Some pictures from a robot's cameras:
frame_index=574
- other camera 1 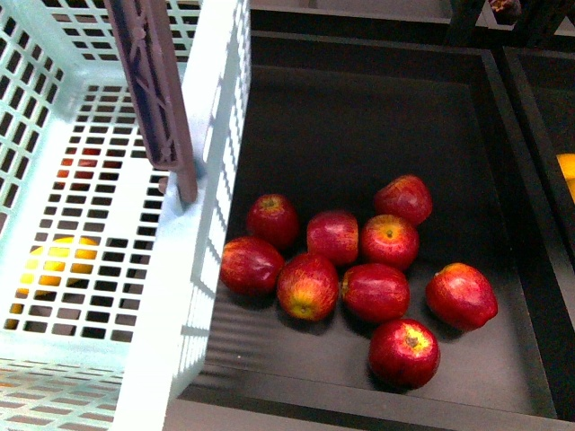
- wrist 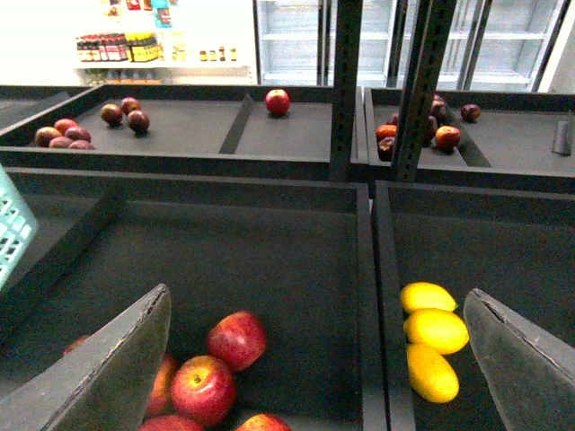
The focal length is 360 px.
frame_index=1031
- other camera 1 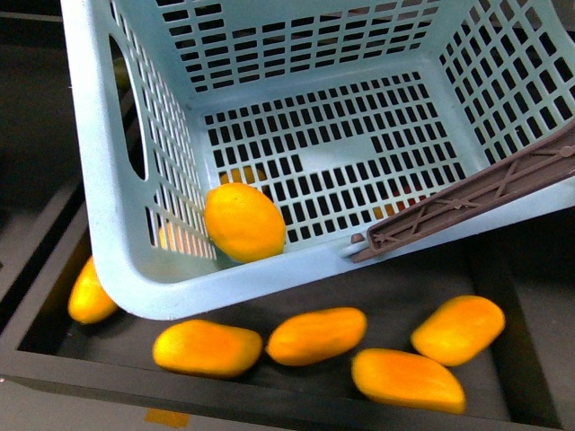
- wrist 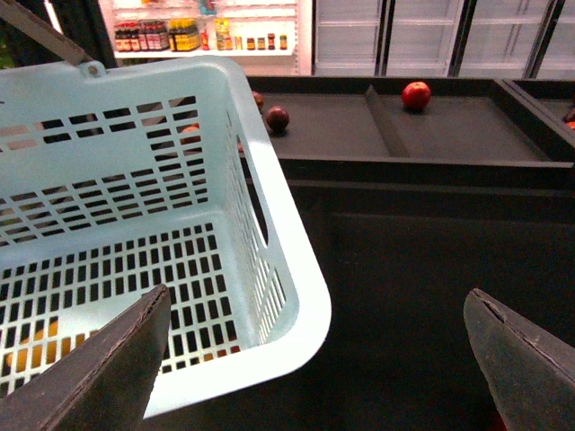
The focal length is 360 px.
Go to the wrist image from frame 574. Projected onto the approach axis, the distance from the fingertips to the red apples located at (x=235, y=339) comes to 26.7 cm.
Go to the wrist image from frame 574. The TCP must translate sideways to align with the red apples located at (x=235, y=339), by 8.1 cm to the left.
